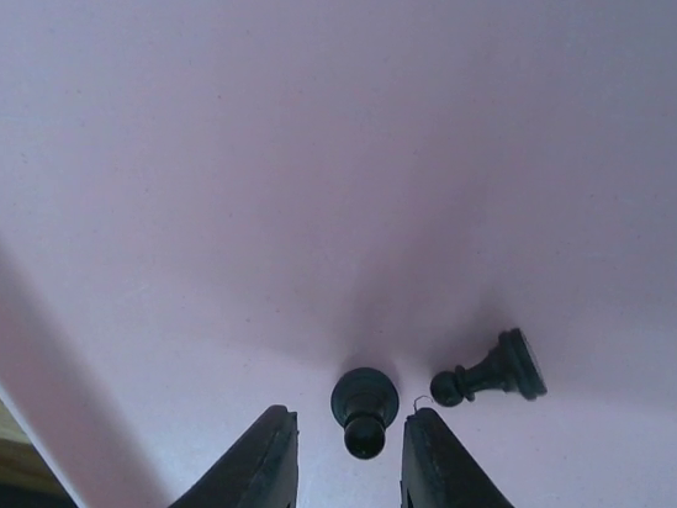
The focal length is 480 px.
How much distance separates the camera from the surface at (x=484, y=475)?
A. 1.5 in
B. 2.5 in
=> B
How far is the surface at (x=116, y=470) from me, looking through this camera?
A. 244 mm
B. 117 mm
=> B
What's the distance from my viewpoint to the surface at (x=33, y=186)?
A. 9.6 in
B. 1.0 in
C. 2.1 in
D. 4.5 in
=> D
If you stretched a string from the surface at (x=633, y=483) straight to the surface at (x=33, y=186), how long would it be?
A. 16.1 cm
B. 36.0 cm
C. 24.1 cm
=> A
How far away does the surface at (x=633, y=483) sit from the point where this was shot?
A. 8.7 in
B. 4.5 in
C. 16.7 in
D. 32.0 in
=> B
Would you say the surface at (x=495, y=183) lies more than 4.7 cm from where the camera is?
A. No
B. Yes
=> B
